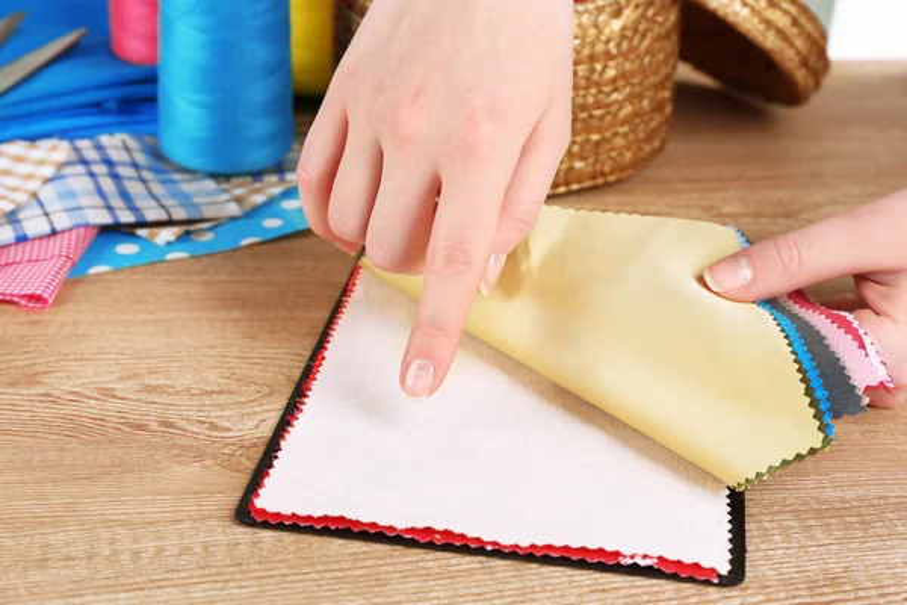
- depth at the yellow fabric swatch at (649, 339): 0.527 m.
- measured depth of the white fabric swatch at (486, 452): 0.520 m.
- depth reading for the gray fabric swatch at (826, 366): 0.519 m.
